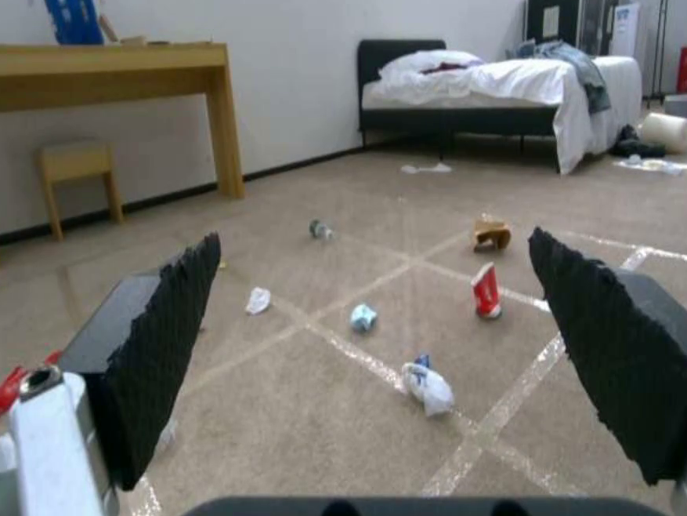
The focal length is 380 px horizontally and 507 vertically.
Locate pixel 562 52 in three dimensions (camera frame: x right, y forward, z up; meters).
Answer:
(1.532, 2.632, 1.079)

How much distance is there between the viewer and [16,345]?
49.60 inches

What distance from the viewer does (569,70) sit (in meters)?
2.357

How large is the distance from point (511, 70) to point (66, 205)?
3.045m

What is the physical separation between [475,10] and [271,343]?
491.0cm

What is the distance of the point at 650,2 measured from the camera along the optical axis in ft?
16.715

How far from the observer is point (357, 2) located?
3666mm

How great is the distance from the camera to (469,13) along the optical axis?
15.719ft

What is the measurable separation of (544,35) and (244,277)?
568.5 centimetres

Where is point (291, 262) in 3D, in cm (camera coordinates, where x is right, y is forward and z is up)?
(-22.2, 164.8, -1.3)

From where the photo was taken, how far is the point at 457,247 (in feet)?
5.272

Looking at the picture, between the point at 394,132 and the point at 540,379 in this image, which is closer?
the point at 540,379

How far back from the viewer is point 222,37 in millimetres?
2887

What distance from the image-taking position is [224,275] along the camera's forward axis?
159.9cm

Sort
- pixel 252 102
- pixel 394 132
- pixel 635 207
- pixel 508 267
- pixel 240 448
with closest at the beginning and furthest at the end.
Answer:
pixel 240 448
pixel 508 267
pixel 635 207
pixel 252 102
pixel 394 132

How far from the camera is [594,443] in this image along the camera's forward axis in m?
0.735

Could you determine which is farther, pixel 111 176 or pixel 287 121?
pixel 287 121

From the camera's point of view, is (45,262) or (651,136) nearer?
(45,262)

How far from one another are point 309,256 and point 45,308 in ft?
3.408

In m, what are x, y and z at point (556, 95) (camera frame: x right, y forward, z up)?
(1.364, 2.409, 0.782)

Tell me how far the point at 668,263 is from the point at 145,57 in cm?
263.7

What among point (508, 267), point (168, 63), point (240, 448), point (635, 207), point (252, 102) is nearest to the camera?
point (240, 448)

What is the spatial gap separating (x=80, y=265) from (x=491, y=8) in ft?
17.320
